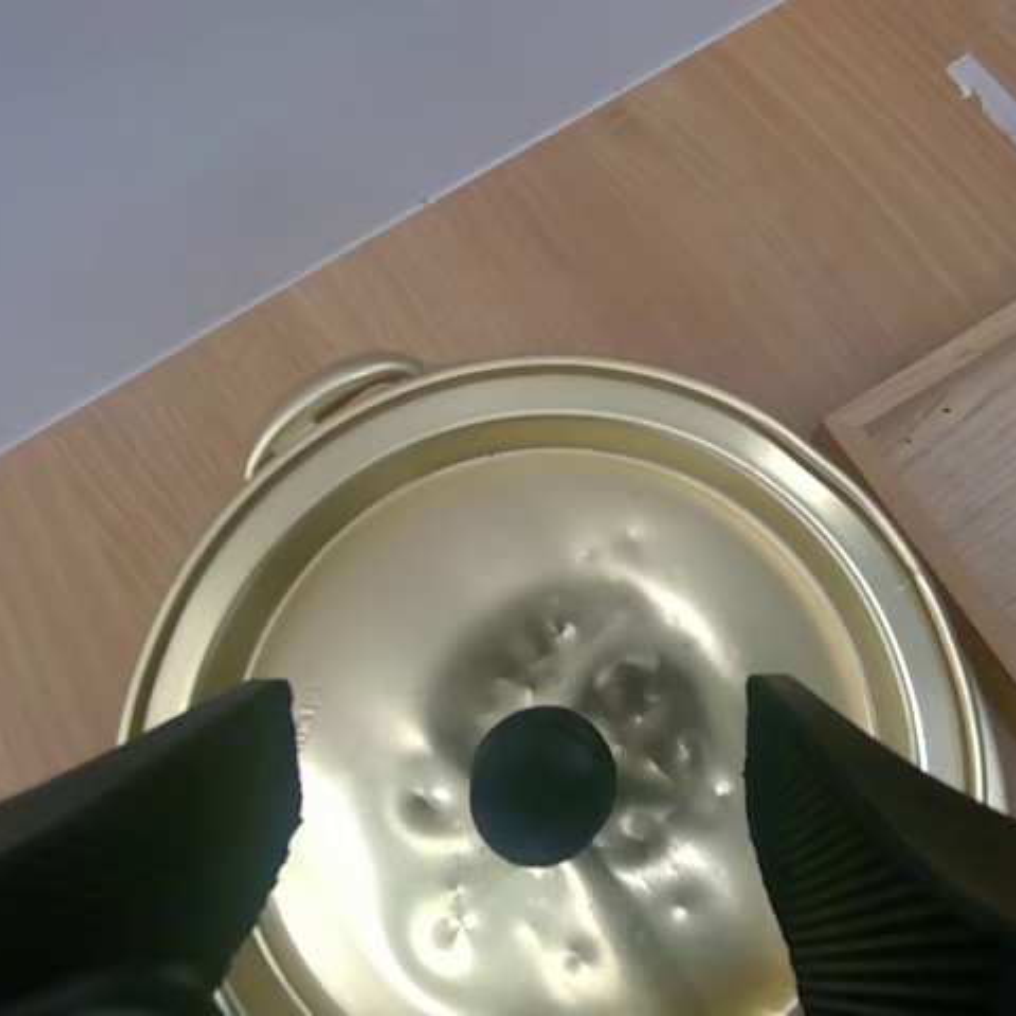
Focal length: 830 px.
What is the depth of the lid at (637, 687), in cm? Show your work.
Physical span: about 16.9 cm
Opposite edges: (134, 687), (968, 687)
Apparent span = 968 - 134 = 834 px
Distance = focal length * physical span / apparent span = 830 * 16.9 / 834 = 16.8 cm
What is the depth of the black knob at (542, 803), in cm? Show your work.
Physical span: about 2.9 cm
Opposite edges: (542, 708), (542, 864)
Apparent span = 864 - 708 = 156 px
Distance = focal length * physical span / apparent span = 830 * 2.9 / 156 = 15.4 cm
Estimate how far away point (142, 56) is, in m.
0.199
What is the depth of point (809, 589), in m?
0.179
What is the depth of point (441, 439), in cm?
17.9
